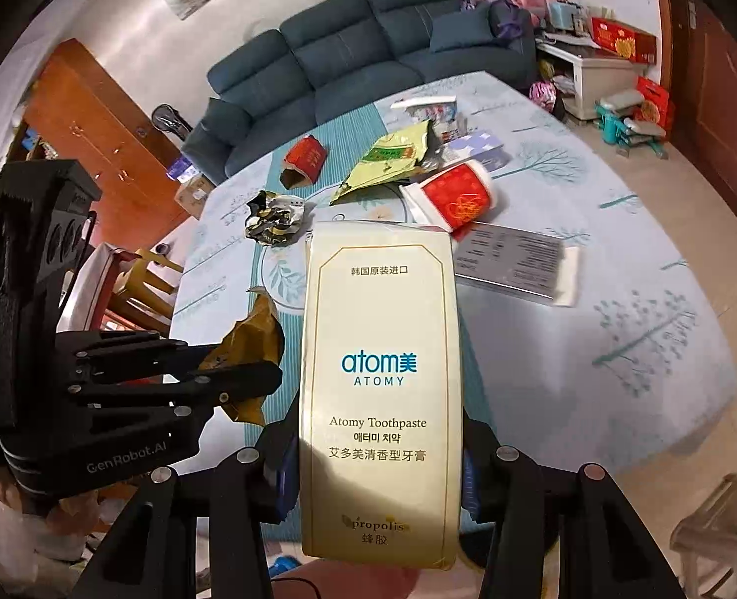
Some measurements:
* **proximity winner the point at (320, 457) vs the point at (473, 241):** point at (320, 457)
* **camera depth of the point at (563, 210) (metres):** 0.25
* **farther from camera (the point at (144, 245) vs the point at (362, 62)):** point at (144, 245)
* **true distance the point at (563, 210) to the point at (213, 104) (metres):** 2.05
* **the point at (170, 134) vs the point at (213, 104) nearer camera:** point at (213, 104)
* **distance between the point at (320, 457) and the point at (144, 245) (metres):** 3.24
